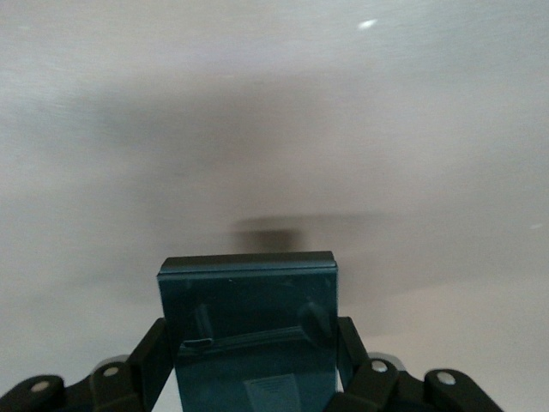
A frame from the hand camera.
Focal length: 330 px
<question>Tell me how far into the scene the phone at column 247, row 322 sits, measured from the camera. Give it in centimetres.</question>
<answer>13.7</answer>
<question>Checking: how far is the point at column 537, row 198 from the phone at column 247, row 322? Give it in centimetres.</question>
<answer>15.7</answer>
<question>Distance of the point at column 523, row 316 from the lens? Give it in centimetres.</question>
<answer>19.7</answer>
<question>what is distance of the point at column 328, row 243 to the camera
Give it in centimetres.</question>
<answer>17.9</answer>
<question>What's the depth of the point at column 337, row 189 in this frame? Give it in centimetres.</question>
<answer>16.7</answer>
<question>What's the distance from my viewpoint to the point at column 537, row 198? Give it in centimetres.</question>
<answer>16.8</answer>
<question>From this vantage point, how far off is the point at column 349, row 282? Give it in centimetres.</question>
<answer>18.9</answer>
